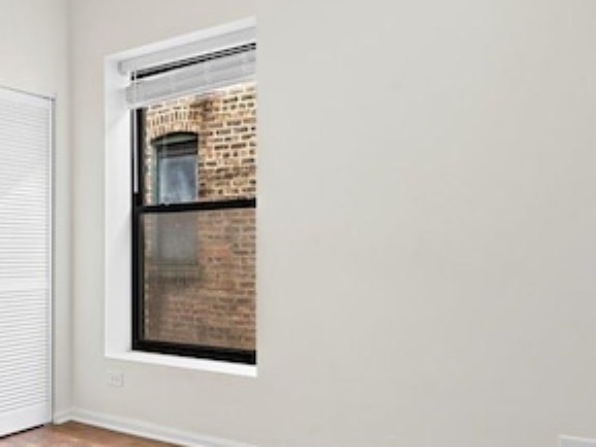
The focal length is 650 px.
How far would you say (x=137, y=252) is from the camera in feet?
14.4

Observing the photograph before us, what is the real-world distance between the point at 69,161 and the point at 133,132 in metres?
0.48

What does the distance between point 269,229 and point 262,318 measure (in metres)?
0.49

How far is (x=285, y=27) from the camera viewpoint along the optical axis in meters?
3.55

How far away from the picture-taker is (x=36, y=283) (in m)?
4.07

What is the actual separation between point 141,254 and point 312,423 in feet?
5.79

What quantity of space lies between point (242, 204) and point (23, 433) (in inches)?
79.9

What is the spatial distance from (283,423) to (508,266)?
1.43 metres

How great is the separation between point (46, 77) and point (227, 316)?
1.99 metres

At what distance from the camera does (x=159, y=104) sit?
4.34 meters

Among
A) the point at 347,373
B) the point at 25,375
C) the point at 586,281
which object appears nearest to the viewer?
the point at 586,281

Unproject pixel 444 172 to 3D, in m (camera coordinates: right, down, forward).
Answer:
(0.66, -0.23, 3.09)

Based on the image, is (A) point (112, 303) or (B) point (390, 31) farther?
(A) point (112, 303)

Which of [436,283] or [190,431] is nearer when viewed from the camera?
[436,283]

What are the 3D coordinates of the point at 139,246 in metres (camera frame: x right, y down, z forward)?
(-1.12, 0.16, 4.40)

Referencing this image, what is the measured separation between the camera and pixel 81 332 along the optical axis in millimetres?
4265

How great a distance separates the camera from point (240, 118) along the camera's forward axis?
401 centimetres

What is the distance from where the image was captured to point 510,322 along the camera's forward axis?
9.59 ft

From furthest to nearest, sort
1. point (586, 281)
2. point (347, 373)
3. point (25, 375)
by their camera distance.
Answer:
point (25, 375) > point (347, 373) > point (586, 281)

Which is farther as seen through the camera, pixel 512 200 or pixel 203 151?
pixel 203 151

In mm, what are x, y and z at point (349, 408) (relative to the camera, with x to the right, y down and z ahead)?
(251, 947, 3267)

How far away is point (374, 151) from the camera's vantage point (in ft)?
10.7

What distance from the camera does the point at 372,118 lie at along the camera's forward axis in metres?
3.27
